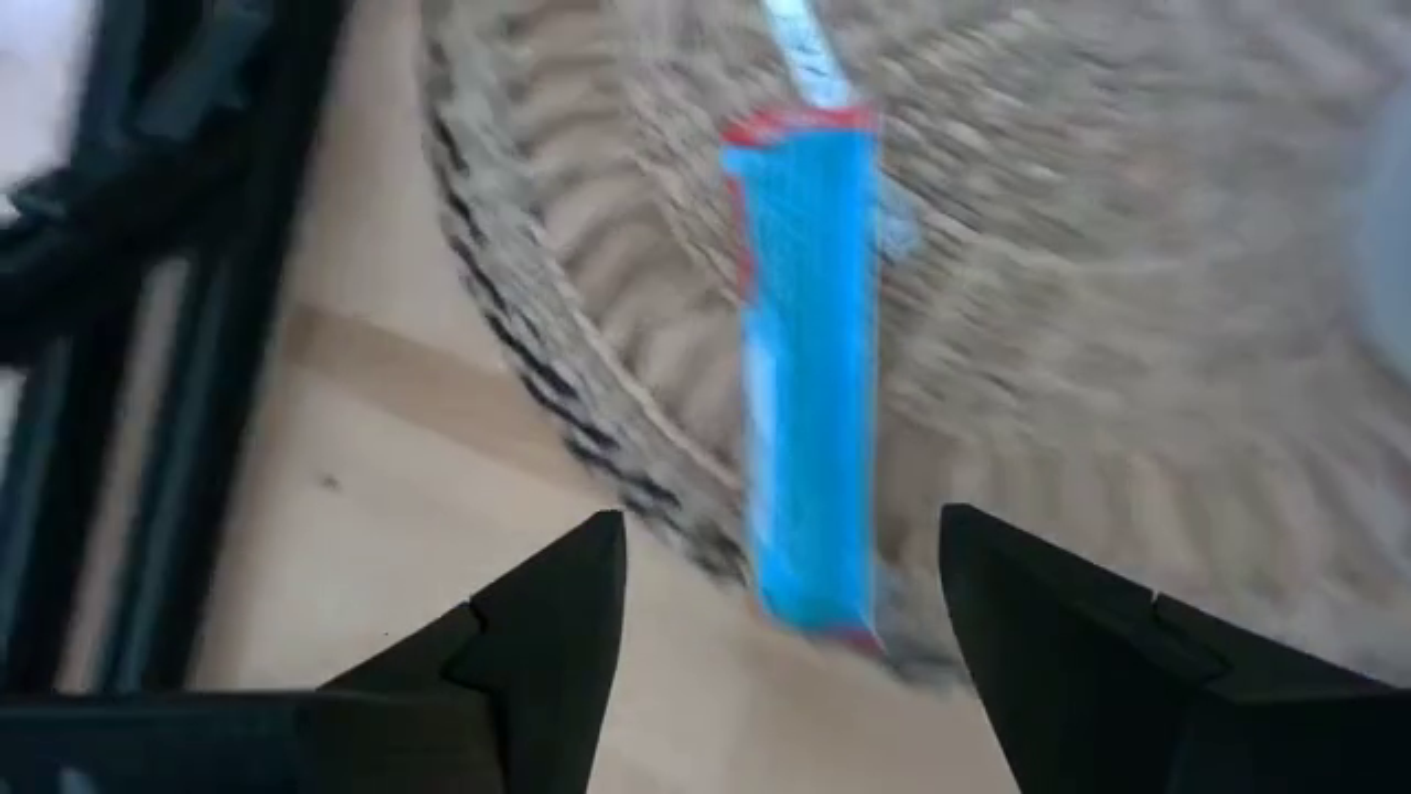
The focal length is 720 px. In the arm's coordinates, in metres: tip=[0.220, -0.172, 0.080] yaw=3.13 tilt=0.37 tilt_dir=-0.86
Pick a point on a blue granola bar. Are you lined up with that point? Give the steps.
Blue granola bar: at (808, 362)
Where the gripper would land: (820, 467)
Error right in the image ≈ -0.003 m
Error up in the image ≈ 0.025 m
Image right, in the arm's axes = (cos(yaw), sin(yaw)) = (cos(3.13), sin(3.13)) = (-1.000, 0.012)
Image up, in the arm's axes = (-sin(yaw), cos(yaw)) = (-0.012, -1.000)
Move = error right · image right + error up · image up = -0.003 · (-1.000, 0.012) + 0.025 · (-0.012, -1.000) = (0.003, -0.025) m
Goal = tip + move = (0.220, -0.172) + (0.003, -0.025) = (0.223, -0.197) m
Length of the move = √(0.003² + (-0.025)²) = 0.025 m
Lined up (within 0.02 m)? 0.025 ≥ 0.02, so no
